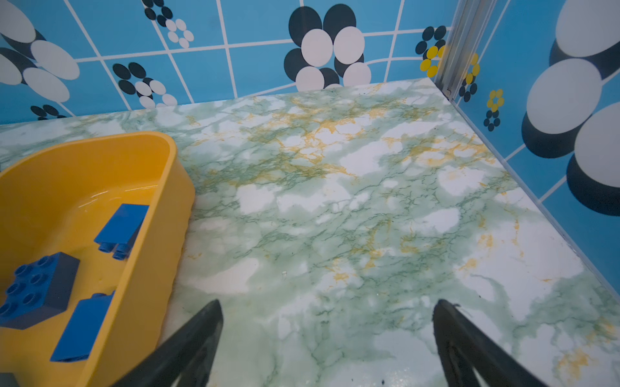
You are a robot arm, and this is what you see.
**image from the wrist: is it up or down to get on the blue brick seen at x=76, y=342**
Down.

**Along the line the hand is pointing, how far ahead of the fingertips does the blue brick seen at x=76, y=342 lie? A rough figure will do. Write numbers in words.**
Thirty-five millimetres.

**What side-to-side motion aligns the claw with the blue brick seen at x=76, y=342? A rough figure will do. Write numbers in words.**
Left by one hundred eighty-two millimetres.

